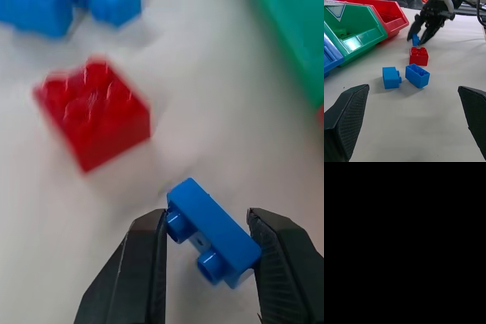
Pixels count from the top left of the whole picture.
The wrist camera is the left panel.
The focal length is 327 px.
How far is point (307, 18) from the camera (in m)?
0.12
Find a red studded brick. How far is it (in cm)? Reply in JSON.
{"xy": [95, 111], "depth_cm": 11.3}
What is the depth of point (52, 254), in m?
0.12
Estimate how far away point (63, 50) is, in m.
0.16
